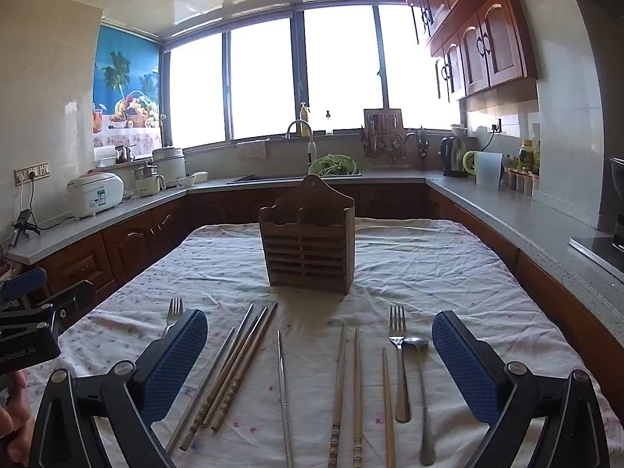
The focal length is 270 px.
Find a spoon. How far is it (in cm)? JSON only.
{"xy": [422, 397], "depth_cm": 21.9}
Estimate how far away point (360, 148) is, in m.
1.843
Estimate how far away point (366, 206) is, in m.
1.427
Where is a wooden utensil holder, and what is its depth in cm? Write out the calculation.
Location: (308, 247)
Edge pixels: (306, 175), (306, 288)
Size in the image = 288 - 175 = 113 px
True size: about 19.3 cm
Depth = focal length * true size / size in the image = 270 * 19.3 / 113 = 46.1 cm
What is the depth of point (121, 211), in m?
1.087
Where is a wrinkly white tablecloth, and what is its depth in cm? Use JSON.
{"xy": [422, 265], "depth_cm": 49.8}
